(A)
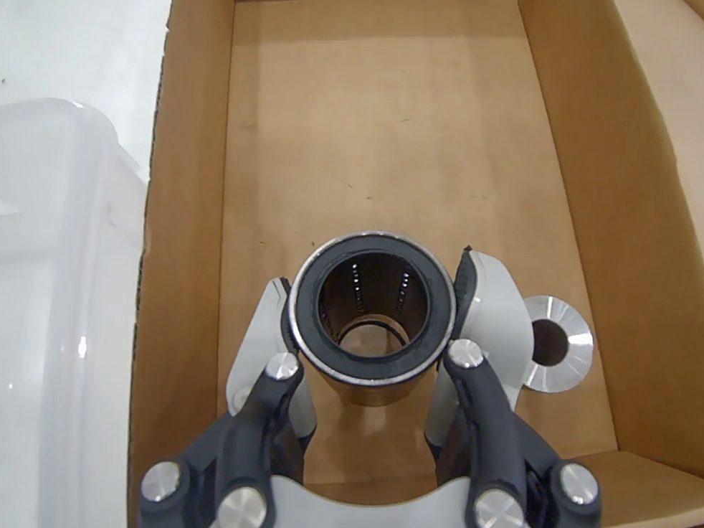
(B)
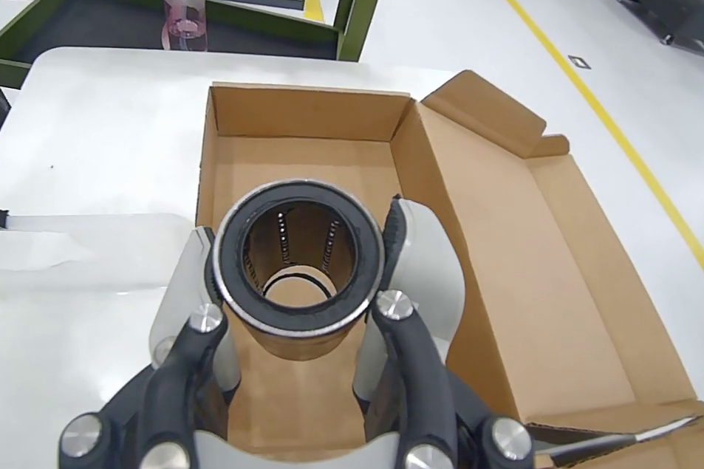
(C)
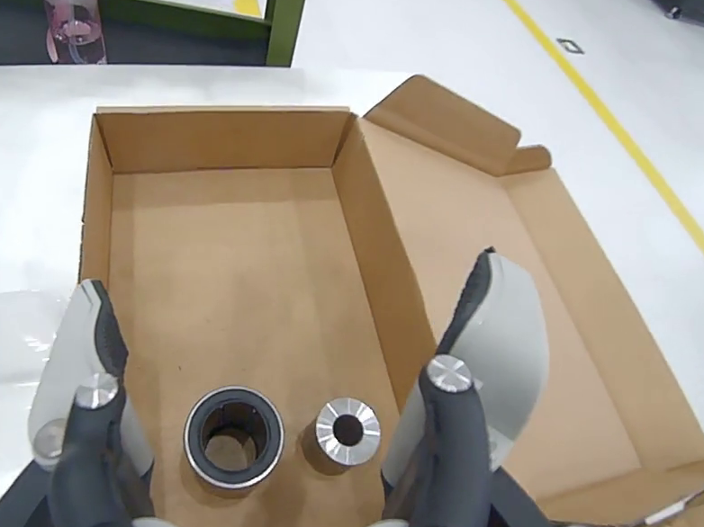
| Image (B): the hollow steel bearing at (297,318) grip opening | 52 mm |
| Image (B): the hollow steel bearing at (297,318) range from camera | 101 mm |
